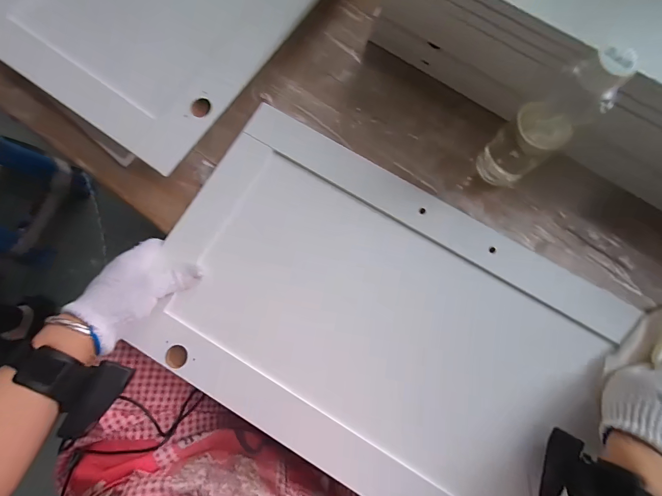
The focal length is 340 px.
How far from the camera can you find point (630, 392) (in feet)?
1.10

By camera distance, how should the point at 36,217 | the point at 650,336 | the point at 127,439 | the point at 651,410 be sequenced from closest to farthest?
the point at 651,410, the point at 650,336, the point at 127,439, the point at 36,217

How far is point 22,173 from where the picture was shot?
3.651ft

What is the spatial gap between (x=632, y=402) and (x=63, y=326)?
54.6 cm

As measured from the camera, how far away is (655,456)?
0.955ft

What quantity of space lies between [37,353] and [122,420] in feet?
0.51

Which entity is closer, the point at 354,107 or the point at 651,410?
the point at 651,410

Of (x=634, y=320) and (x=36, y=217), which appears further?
(x=36, y=217)

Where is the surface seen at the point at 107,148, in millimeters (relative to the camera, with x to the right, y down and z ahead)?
(-284, -126, 434)

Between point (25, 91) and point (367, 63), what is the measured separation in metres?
0.46

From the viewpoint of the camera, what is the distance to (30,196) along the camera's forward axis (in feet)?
3.62

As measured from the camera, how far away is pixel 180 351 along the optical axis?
0.40 meters

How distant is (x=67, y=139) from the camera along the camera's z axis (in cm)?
44.1

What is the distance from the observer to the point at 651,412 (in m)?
0.31

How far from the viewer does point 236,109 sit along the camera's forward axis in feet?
1.51

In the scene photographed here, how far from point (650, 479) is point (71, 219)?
1.49 meters

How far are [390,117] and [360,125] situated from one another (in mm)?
42

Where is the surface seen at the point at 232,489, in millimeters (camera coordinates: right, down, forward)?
(-110, 270, 381)

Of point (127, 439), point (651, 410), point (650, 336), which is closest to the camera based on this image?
point (651, 410)

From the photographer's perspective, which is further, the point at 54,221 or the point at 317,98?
the point at 54,221

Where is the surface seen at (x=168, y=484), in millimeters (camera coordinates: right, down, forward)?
(-179, 260, 376)

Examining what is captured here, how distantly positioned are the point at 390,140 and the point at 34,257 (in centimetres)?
125.3

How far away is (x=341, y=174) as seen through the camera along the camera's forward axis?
443 mm
